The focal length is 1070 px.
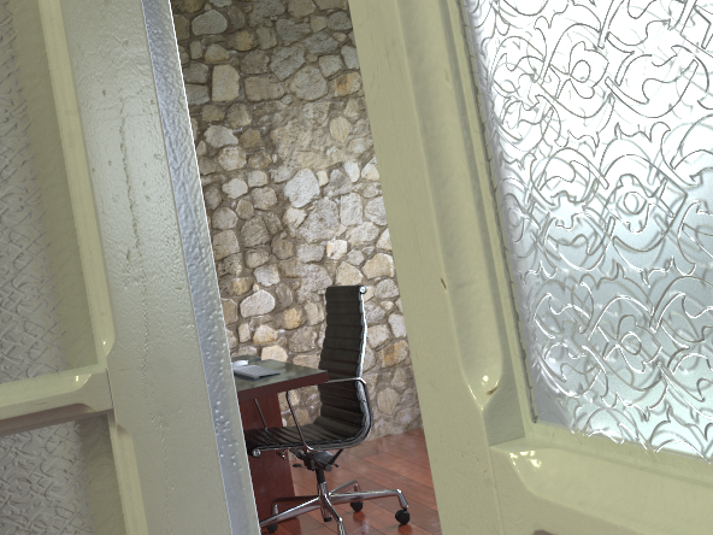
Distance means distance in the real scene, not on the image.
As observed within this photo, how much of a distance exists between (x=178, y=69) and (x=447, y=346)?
0.61m

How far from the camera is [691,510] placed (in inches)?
10.2

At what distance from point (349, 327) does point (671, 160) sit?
436 centimetres

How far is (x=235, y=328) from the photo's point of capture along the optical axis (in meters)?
6.22

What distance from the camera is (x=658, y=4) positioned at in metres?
0.24

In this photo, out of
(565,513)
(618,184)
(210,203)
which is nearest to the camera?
(618,184)

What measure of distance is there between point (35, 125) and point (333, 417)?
395 cm

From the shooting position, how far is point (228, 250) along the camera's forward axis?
6221 millimetres

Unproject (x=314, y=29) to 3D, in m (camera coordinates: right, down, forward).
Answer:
(-0.25, -1.45, 6.43)

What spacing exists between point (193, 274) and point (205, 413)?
4.6 inches

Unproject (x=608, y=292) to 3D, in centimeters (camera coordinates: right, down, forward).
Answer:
(7, 1, 29)

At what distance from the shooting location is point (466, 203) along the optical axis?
0.35m

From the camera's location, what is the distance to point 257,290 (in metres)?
6.26

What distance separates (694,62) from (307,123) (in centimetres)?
623

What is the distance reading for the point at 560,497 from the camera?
1.01 feet

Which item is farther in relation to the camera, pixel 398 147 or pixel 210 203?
pixel 210 203

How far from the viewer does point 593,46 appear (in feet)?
0.89

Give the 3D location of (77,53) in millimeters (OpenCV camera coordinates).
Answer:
(-228, -175, 867)

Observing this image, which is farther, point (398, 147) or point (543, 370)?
point (398, 147)

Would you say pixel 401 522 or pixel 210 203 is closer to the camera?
pixel 401 522

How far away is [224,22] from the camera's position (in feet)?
20.5

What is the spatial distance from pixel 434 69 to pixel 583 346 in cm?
10

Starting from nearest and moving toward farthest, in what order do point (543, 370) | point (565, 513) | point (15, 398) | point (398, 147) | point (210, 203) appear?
point (565, 513), point (543, 370), point (398, 147), point (15, 398), point (210, 203)
